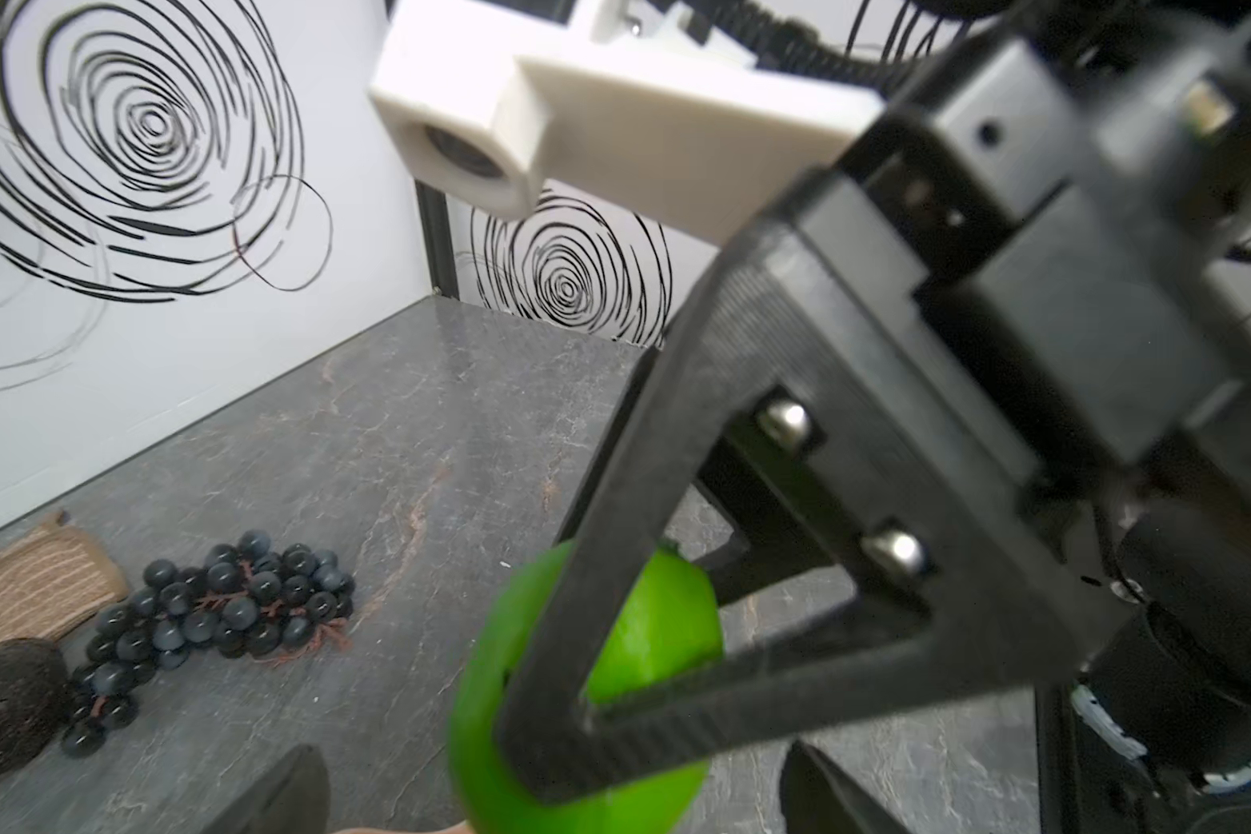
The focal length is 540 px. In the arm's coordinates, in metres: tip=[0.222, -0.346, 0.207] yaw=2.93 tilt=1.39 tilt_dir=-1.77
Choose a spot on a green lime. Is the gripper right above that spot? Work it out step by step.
Green lime: at (584, 804)
Where the gripper would land: (552, 773)
Gap right in the image ≈ 0.004 m
Gap up in the image ≈ -0.006 m
Image right, in the arm's axes = (cos(yaw), sin(yaw)) = (cos(2.93), sin(2.93)) = (-0.978, 0.210)
Image up, in the arm's axes = (-sin(yaw), cos(yaw)) = (-0.210, -0.978)
Move = gap right × image right + gap up × image up = 0.004 × (-0.978, 0.210) + (-0.006) × (-0.210, -0.978) = (-0.003, 0.007) m
New position = tip + move = (0.222, -0.346) + (-0.003, 0.007) = (0.219, -0.339) m
Length of the move = √((-0.003)² + 0.007²) = 0.008 m
Lined up (within 0.02 m)? 0.008 < 0.02, so yes
